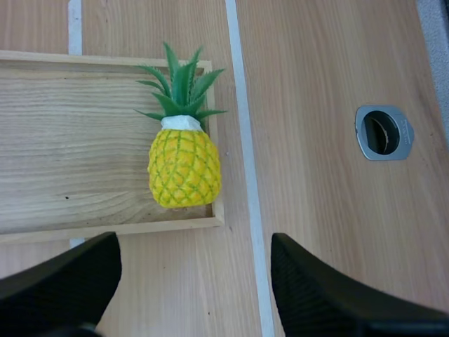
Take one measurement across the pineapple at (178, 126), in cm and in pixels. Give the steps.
Actual size ≈ 11.1 cm
Edges: (175, 207), (182, 64)
Size in pixels = sqrt((182 - 175)^2 + (207 - 64)^2) = 143 px
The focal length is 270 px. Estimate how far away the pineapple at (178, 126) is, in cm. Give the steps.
Distance = focal length * actual size / size in pixels = 270 * 11.1 / 143 = 21.0 cm
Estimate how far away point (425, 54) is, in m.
0.36
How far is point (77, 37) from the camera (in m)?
0.27
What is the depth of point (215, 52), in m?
0.30
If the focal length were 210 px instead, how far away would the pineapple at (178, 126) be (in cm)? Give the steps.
Distance = focal length * actual size / size in pixels = 210 * 11.1 / 143 = 16.3 cm
